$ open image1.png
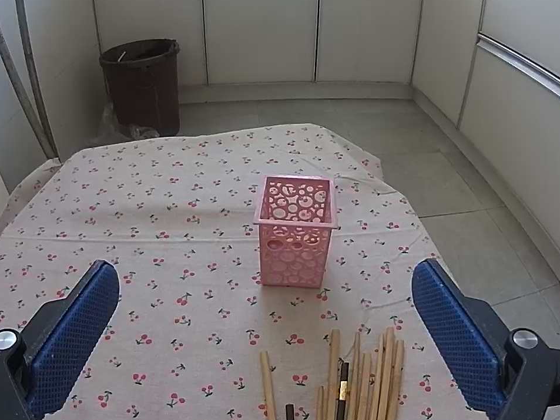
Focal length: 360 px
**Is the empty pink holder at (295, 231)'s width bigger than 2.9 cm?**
Yes

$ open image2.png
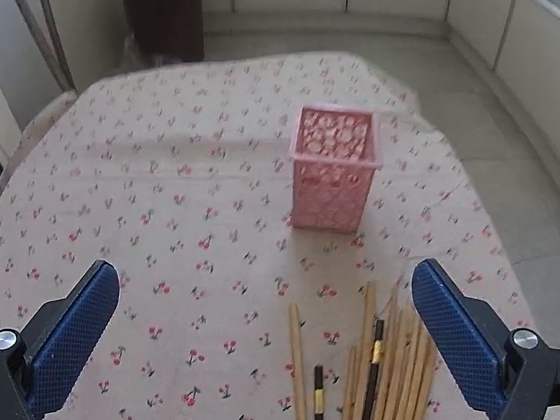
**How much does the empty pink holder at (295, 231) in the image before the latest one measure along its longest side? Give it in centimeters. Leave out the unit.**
12.0

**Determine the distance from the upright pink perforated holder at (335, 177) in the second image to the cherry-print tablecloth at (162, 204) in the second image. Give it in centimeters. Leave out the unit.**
19.6

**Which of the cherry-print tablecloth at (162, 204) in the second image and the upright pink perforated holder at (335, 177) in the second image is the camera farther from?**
cherry-print tablecloth

